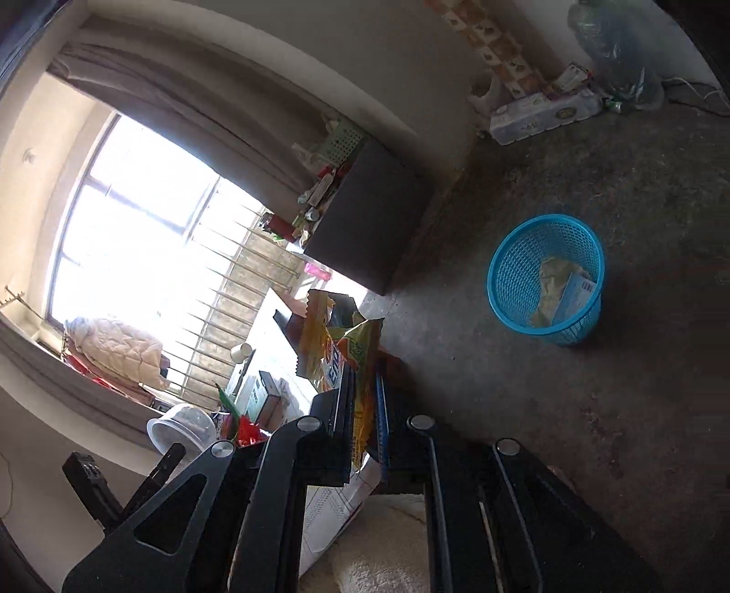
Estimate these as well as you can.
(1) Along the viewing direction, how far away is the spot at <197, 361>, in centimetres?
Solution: 225
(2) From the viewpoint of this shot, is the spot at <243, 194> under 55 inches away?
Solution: No
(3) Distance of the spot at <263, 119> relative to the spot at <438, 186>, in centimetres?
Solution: 90
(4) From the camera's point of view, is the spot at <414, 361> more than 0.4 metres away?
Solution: Yes
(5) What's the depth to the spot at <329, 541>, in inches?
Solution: 9
